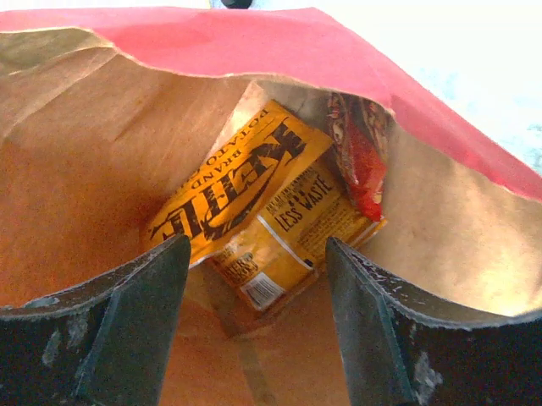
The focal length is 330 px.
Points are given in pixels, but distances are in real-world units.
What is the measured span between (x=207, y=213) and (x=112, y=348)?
169 mm

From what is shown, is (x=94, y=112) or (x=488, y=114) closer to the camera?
(x=94, y=112)

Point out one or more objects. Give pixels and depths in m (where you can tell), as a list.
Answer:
- bag (76,169)
- red packet (362,165)
- yellow chip packet (254,190): 0.240 m

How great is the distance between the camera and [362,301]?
0.098 meters

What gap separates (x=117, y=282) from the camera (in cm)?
9.2

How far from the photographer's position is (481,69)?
28.9 cm

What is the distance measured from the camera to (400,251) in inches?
11.78

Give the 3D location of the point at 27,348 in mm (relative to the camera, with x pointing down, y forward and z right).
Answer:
(24, 55, -40)

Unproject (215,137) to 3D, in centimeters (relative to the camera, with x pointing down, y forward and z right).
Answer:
(-5.7, 28.0, -4.6)

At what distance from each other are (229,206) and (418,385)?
191 mm

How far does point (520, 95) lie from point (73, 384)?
346mm

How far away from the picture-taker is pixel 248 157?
254mm

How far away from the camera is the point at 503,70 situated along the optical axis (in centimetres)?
28.0

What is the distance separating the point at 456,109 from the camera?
11.61 inches

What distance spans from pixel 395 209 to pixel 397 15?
0.200 metres

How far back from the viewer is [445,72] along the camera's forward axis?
30.4 cm

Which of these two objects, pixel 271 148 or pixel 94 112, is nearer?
pixel 94 112

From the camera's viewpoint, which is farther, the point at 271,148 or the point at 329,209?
the point at 329,209
